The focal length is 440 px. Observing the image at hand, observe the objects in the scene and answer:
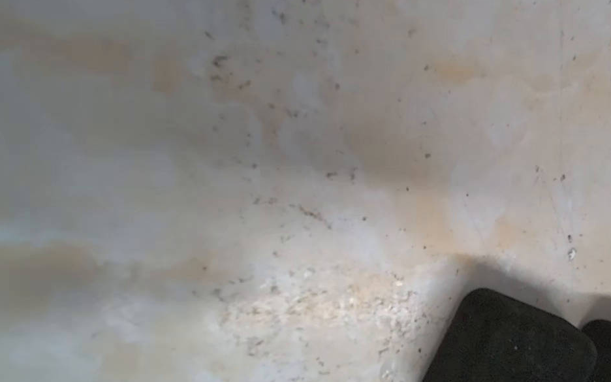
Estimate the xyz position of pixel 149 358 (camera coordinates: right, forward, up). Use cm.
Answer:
(-4.4, 14.7, -4.8)

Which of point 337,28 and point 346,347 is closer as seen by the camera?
point 337,28

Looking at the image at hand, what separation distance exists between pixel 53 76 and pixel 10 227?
0.037 metres

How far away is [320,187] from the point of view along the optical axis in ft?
0.460

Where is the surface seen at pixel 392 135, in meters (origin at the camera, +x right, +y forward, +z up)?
(0.028, 0.138, 0.016)

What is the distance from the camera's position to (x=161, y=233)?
5.48 inches

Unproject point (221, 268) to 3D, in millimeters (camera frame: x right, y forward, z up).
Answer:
(-23, 143, -22)

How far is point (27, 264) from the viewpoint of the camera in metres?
0.138

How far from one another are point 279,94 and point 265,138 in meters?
0.012

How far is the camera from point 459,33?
0.133 metres

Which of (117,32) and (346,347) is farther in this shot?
(346,347)

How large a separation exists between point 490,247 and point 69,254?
0.417ft

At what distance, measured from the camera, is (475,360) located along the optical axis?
138 mm

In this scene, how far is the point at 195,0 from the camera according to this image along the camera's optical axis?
0.417ft

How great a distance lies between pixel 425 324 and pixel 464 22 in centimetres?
9.8

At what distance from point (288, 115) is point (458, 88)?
0.053 metres

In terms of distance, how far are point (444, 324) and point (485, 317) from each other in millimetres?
19

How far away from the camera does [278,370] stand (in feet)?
0.500

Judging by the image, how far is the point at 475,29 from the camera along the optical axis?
0.133 metres

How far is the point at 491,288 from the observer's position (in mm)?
151
